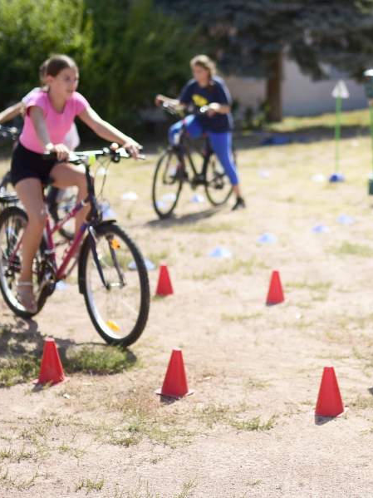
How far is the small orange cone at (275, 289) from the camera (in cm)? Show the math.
Endpoints: (277, 270), (272, 305)
Physical size ≈ 29.8 cm
Apparent size = √((277 − 272)² + (305 − 270)²) = 35 px
Focal length ≈ 940 px
Depth = focal length × physical size / apparent size = 940 × 29.8 / 35 = 800.3 cm
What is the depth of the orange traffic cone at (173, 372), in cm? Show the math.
Endpoints: (181, 349), (165, 399)
Physical size ≈ 30.7 cm
Apparent size = √((181 − 165)² + (399 − 349)²) = 52 px
Depth = focal length × physical size / apparent size = 940 × 30.7 / 52 = 555.0 cm
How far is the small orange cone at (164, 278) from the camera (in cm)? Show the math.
Endpoints: (164, 264), (163, 296)
Physical size ≈ 28.2 cm
Apparent size = √((164 − 163)² + (296 − 264)²) = 32 px
Depth = focal length × physical size / apparent size = 940 × 28.2 / 32 = 828.4 cm
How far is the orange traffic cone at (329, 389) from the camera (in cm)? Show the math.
Endpoints: (329, 366), (329, 418)
Physical size ≈ 28.7 cm
Apparent size = 418 − 366 = 52 px
Depth = focal length × physical size / apparent size = 940 × 28.7 / 52 = 518.8 cm
